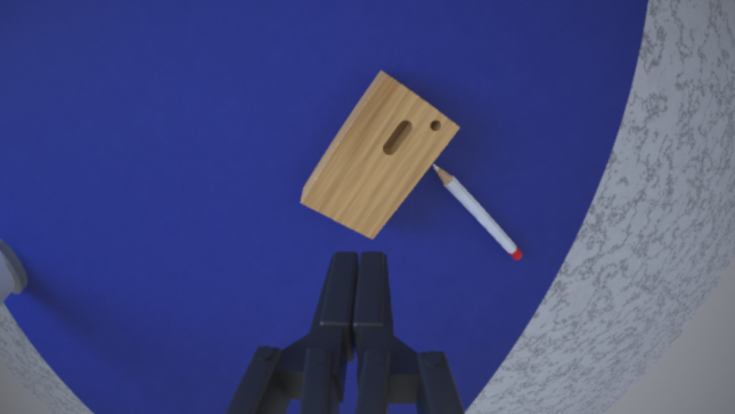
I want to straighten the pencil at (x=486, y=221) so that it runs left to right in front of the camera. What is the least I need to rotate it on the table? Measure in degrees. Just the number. 44
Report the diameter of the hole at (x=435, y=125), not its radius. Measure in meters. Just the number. 0.008
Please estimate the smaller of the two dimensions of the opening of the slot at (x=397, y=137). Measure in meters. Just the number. 0.010
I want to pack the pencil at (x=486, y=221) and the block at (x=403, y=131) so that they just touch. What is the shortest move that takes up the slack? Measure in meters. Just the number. 0.010
